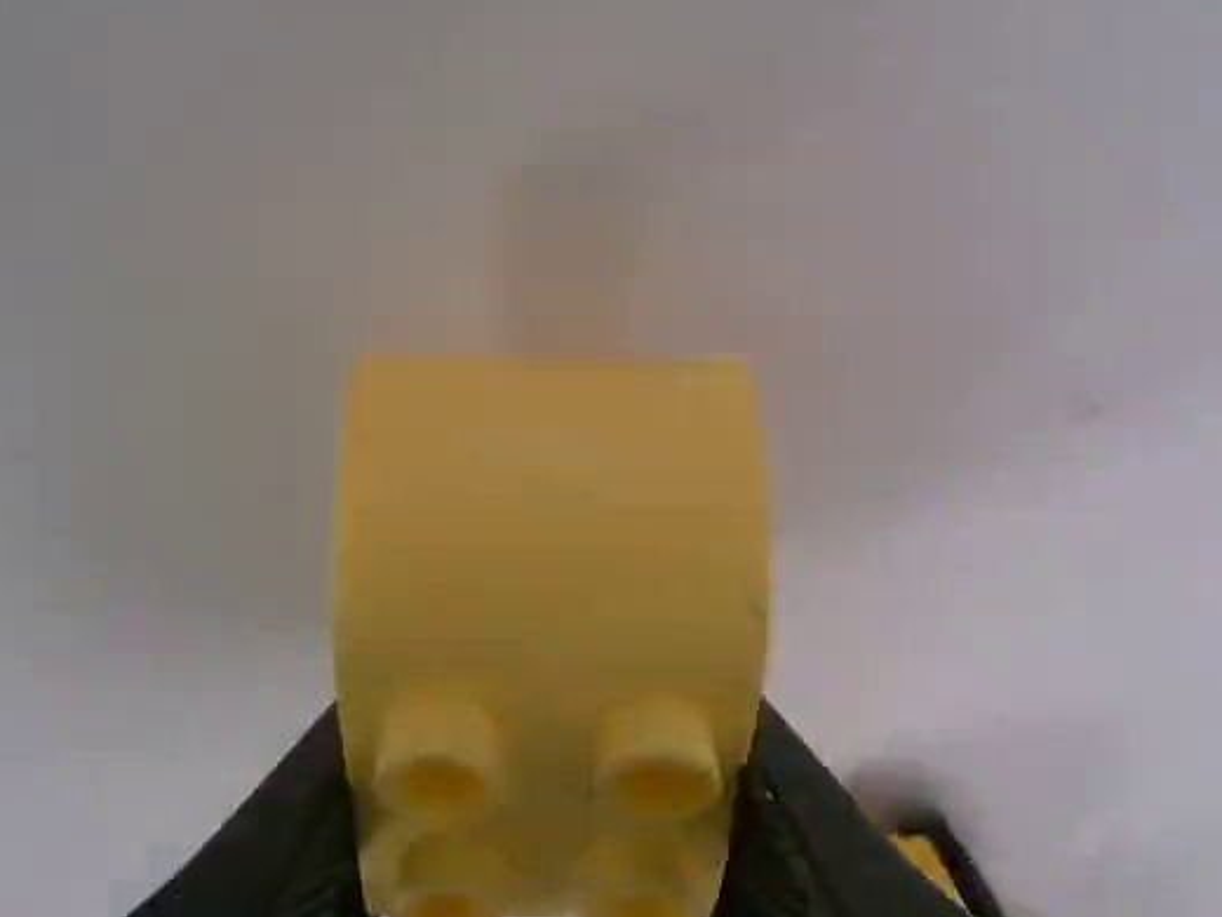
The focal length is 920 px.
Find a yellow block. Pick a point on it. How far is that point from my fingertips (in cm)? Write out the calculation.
Where the fingertips would meet: pixel (546, 732), depth ≈ 9.5 cm
Yellow block: pixel (551, 553), depth ≈ 6.6 cm
Ahead = object depth - fingertip depth = 6.6 - 9.5 = -2.9 cm
Right of the fingertips ≈ 0.0 cm
Down from the fingertips ≈ -2.3 cm
Distance = sqrt(ahead^2 + right^2 + down^2) = sqrt((-2.9)^2 + 0.0^2 + (-2.3)^2) = 3.7 cm
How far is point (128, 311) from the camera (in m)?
0.088
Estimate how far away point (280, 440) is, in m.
0.097
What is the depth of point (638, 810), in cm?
7.1
